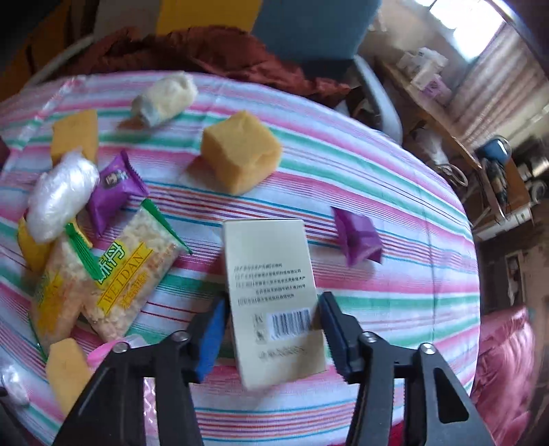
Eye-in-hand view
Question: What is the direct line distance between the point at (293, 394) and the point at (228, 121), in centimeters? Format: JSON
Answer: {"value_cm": 24.7}

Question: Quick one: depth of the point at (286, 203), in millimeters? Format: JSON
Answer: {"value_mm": 197}

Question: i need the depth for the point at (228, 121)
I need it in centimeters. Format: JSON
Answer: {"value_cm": 17.2}

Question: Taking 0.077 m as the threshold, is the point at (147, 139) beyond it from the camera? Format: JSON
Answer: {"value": true}

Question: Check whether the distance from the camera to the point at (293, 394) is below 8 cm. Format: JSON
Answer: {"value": false}

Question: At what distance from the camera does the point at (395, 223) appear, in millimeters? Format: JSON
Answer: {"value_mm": 237}

